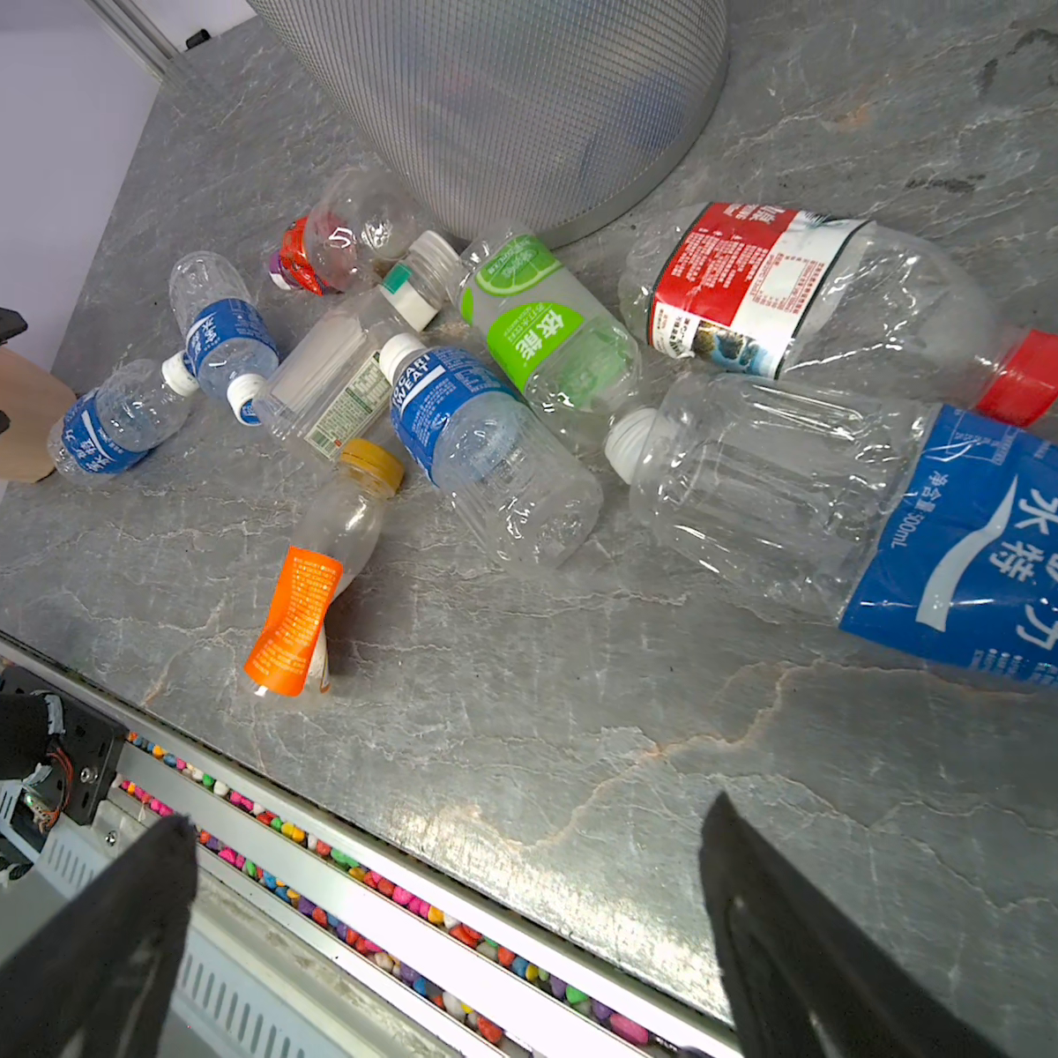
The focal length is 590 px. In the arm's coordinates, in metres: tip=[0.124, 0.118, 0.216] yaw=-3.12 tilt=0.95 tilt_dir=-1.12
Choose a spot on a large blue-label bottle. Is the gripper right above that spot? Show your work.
Large blue-label bottle: pixel (965, 540)
Where the gripper would land: (678, 783)
Gap right in the image: about 0.112 m
Gap up in the image: about 0.075 m
Image right, in the arm's axes = (cos(yaw), sin(yaw)) = (cos(-3.12), sin(-3.12)) = (-1.000, -0.022)
Image up, in the arm's axes = (-sin(yaw), cos(yaw)) = (0.022, -1.000)
Move = gap right * image right + gap up * image up = 0.112 * (-1.000, -0.022) + 0.075 * (0.022, -1.000) = (-0.110, -0.077) m
Target = tip + move = (0.124, 0.118) + (-0.110, -0.077) = (0.014, 0.041) m
Length of the move = sqrt((-0.110)^2 + (-0.077)^2) = 0.134 m
Lined up (within 0.02 m)? 0.134 >= 0.02, so no
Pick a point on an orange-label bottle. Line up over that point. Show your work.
Orange-label bottle: pixel (302, 614)
Where the gripper would land: (678, 783)
Gap right in the image: about -0.177 m
Gap up in the image: about 0.081 m
Image right, in the arm's axes = (cos(yaw), sin(yaw)) = (cos(-3.12), sin(-3.12)) = (-1.000, -0.022)
Image up, in the arm's axes = (-sin(yaw), cos(yaw)) = (0.022, -1.000)
Move = gap right * image right + gap up * image up = -0.177 * (-1.000, -0.022) + 0.081 * (0.022, -1.000) = (0.179, -0.077) m
Target = tip + move = (0.124, 0.118) + (0.179, -0.077) = (0.303, 0.041) m
Length of the move = sqrt(0.179^2 + (-0.077)^2) = 0.195 m
Already lined up (within 0.02 m)? 0.195 >= 0.02, so no
